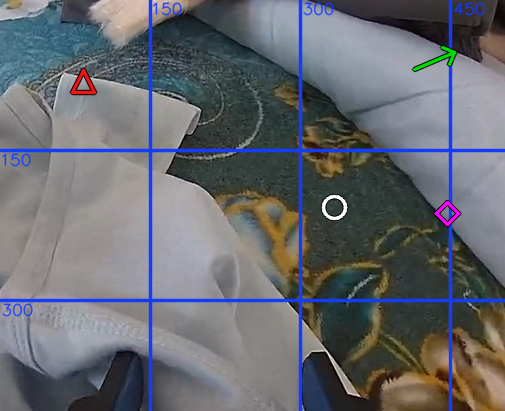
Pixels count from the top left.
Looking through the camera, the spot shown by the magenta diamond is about 9 inches away.
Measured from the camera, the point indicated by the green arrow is 10 inches away.
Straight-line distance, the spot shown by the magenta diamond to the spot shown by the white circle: 3 inches.
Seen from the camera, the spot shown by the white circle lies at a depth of 9 inches.
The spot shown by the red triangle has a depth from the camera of 9 inches.
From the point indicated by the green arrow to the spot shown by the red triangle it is 9 inches.
